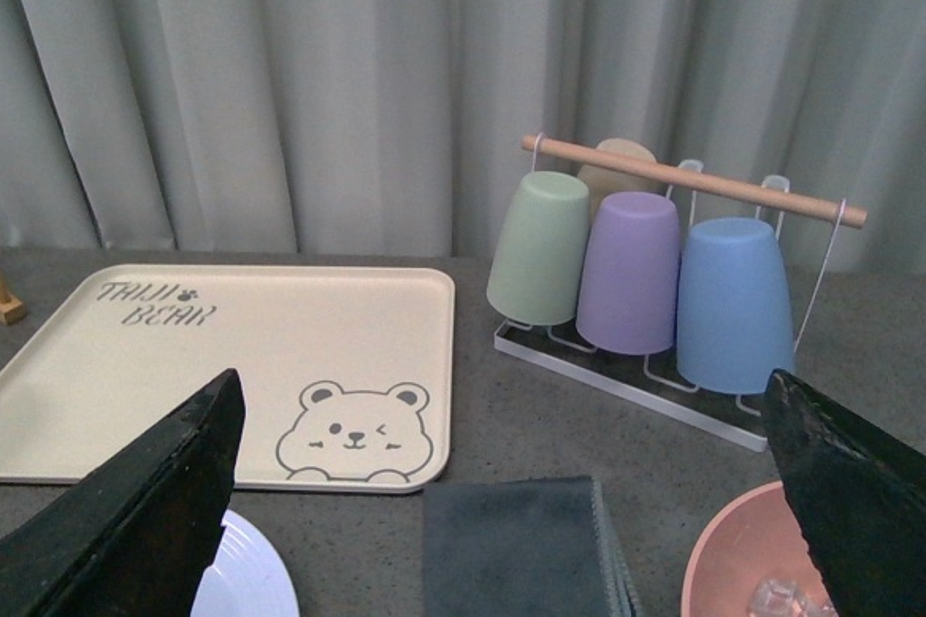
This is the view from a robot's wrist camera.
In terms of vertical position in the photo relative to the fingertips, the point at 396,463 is further down.
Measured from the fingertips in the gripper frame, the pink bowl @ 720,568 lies 134 mm right, 230 mm down and 116 mm forward.
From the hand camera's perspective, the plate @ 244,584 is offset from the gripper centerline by 271 mm down.
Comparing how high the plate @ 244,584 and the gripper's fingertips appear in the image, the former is lower.
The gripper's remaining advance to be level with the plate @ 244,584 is 132 mm.
